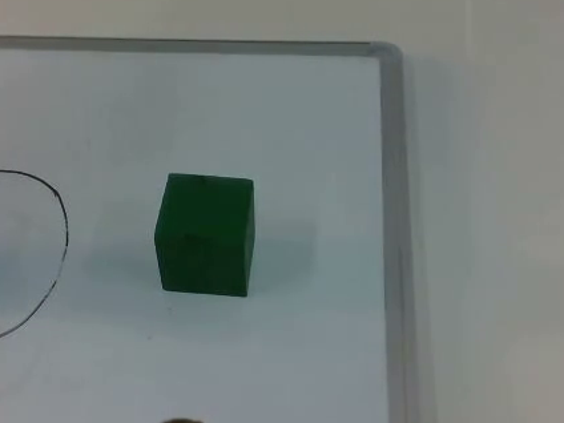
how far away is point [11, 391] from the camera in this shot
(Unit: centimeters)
approx. 42.5 centimeters
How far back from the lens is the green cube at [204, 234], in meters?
approx. 0.430 meters
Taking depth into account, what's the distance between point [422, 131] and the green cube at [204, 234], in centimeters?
approx. 20.6 centimeters
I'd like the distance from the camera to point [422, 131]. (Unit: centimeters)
approx. 56.9 centimeters
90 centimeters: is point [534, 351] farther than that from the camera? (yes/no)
no
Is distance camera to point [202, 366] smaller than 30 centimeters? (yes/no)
no
